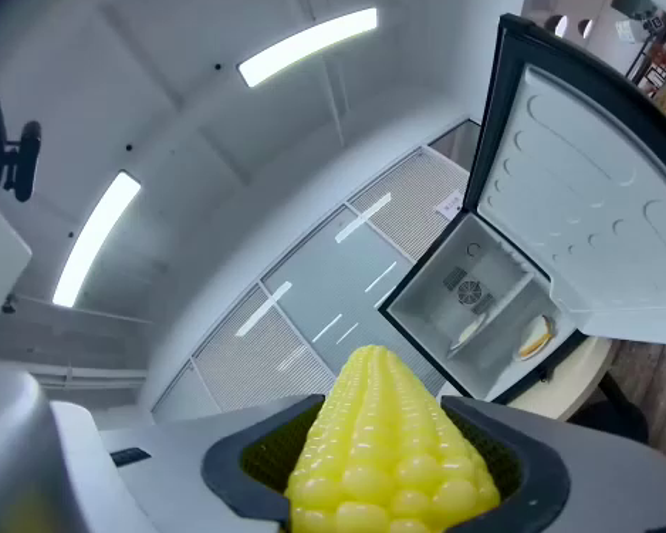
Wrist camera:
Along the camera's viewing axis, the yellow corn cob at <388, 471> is 2.1 in out.
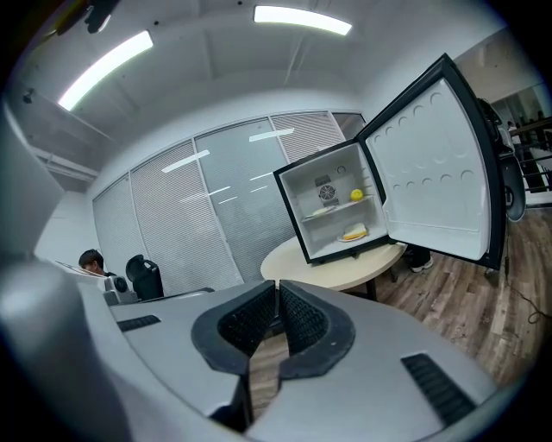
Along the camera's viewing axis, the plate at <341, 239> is 23.1 in out.
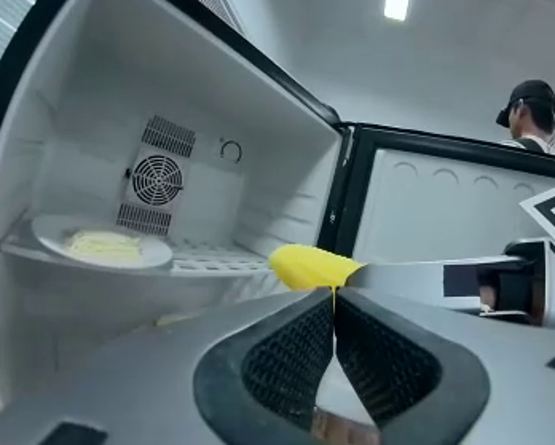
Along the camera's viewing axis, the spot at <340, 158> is 14.1 in out.
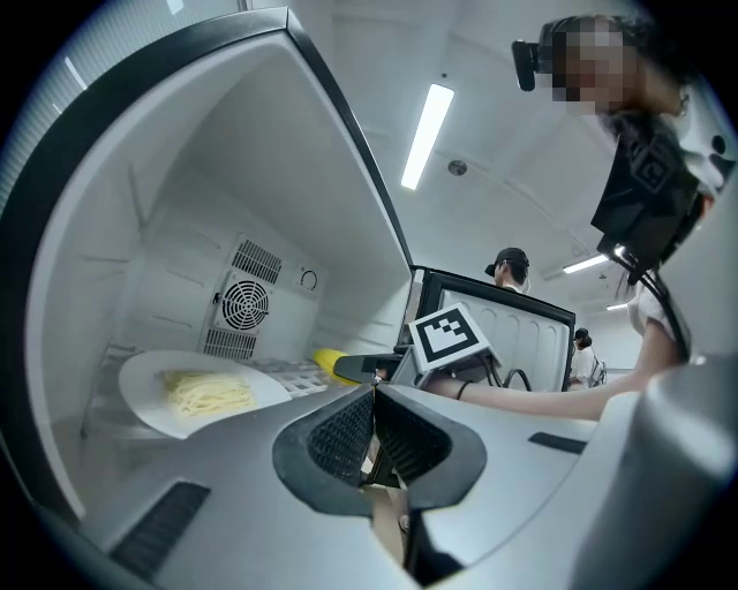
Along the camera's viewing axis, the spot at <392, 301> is 13.6 in out.
